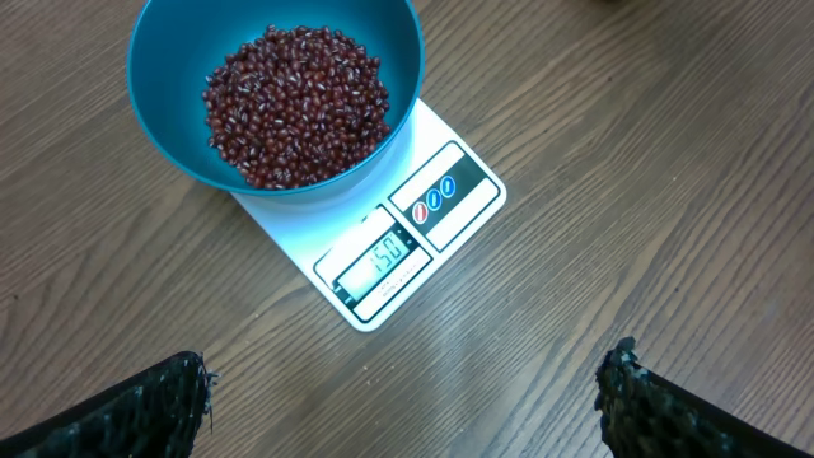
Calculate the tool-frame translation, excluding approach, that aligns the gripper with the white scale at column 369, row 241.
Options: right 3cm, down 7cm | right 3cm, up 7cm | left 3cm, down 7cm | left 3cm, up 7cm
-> left 3cm, down 7cm
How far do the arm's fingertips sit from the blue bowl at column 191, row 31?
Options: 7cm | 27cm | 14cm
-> 27cm
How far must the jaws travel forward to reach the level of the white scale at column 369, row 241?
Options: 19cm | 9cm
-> 19cm
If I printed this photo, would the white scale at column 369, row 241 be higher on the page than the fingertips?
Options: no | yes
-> yes
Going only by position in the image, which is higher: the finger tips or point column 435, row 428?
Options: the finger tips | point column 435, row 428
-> the finger tips
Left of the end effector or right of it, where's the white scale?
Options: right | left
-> left
